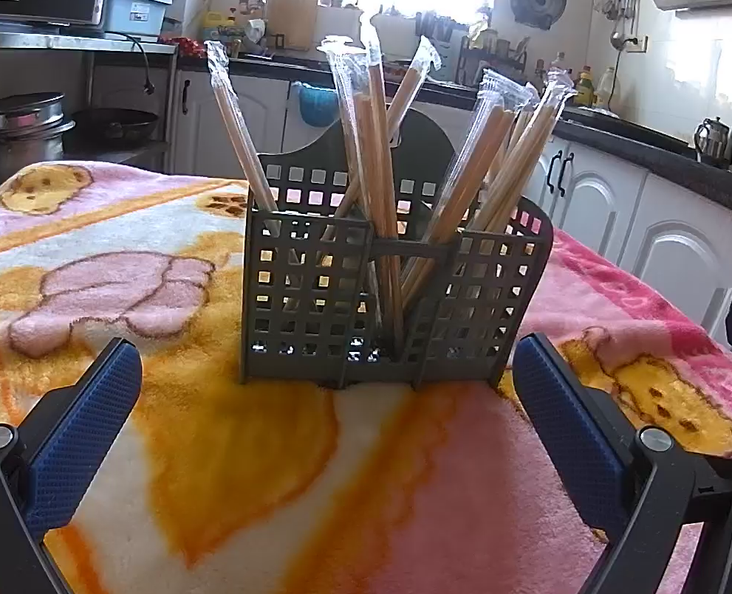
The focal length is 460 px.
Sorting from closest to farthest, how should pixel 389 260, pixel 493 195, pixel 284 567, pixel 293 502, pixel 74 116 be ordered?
pixel 284 567
pixel 293 502
pixel 389 260
pixel 493 195
pixel 74 116

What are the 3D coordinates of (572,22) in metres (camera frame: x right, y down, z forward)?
(1.061, -1.278, 1.768)

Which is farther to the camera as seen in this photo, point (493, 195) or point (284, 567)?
point (493, 195)

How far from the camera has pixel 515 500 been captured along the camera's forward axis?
0.210m

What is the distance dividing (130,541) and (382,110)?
22.0 centimetres

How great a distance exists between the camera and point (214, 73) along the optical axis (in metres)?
0.153

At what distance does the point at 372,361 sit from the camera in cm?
27.5

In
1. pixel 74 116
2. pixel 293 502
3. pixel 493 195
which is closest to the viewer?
pixel 293 502

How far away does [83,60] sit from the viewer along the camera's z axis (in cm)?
126.8

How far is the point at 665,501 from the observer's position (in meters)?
0.057

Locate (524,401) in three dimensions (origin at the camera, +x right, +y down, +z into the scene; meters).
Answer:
(0.040, 0.027, 0.110)

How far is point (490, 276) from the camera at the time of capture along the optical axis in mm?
259

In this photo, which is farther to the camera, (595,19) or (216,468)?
(595,19)

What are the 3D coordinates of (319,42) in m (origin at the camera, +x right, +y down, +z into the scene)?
(-0.198, -1.160, 1.848)

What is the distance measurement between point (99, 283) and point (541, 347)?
31.9cm

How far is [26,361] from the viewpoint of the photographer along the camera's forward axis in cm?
21.5

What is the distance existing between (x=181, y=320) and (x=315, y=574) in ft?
0.637

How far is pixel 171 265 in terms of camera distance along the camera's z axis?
36.2cm

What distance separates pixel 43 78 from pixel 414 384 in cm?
151.5

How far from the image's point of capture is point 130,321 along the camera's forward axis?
0.889ft

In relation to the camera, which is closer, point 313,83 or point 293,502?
point 293,502

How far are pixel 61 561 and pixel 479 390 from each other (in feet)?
0.836

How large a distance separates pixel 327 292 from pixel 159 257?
8.11 inches
